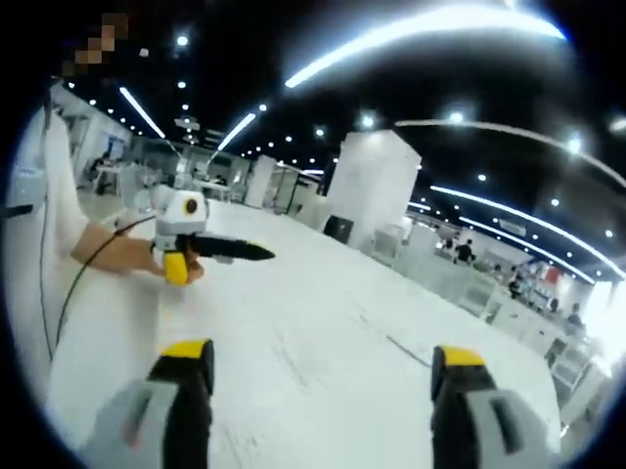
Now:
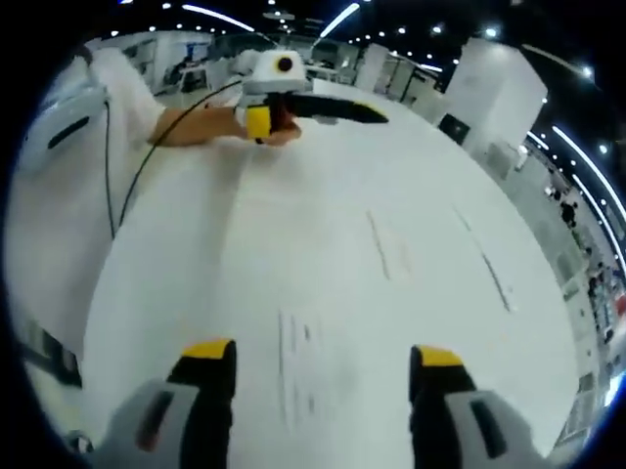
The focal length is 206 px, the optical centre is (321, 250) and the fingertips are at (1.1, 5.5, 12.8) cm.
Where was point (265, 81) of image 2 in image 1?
[175, 223]
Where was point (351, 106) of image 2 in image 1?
[244, 245]
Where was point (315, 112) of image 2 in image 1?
[215, 253]
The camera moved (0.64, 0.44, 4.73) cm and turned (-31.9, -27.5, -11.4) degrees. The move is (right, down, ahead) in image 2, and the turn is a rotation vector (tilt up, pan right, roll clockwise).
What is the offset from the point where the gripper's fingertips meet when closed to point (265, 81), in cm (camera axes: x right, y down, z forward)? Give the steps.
Match in image 1: (175, 223)
Lens distortion: too large to triangulate
Depth by eye ≈ 17.2 cm
Right of the camera ≈ -6.5 cm
Down from the camera ≈ -19.7 cm
Offset = (right, down, depth) - fingertips = (-6.5, -19.7, 17.2) - (1.1, 5.5, 12.8) = (-7.6, -25.2, 4.4) cm
Between the fingers? no
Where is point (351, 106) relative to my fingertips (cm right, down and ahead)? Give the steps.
Match in image 1: (244, 245)
Lens distortion: too large to triangulate
Depth by eye ≈ 21.2 cm
Right of the camera ≈ 3.8 cm
Down from the camera ≈ -18.4 cm
Offset = (right, down, depth) - fingertips = (3.8, -18.4, 21.2) - (1.1, 5.5, 12.8) = (2.7, -23.9, 8.4) cm
Between the fingers? no
